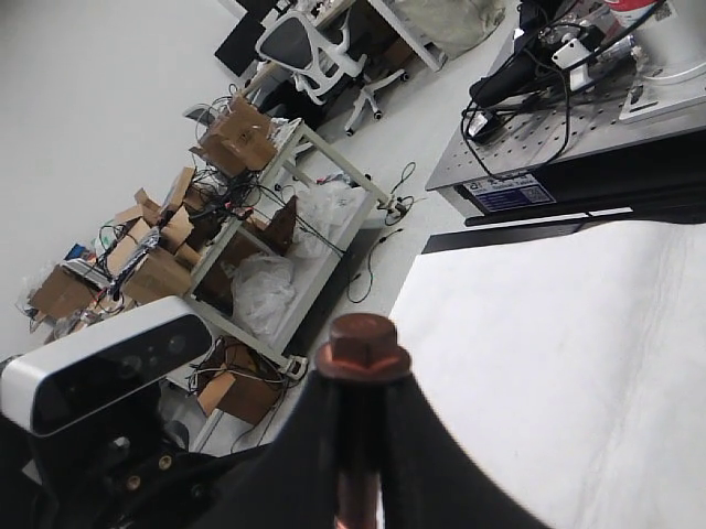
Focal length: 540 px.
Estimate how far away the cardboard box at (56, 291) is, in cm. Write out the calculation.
True size ≈ 22.8 cm
Edge pixels: (44, 282), (77, 309)
Size in pixels = √((77 − 44)² + (309 − 282)²) = 43 px
Distance from the camera = focal length × true size / size in pixels = 540 × 22.8 / 43 = 286.3 cm
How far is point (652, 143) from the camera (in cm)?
52.5
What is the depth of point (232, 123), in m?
2.14
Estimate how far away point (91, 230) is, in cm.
359.3
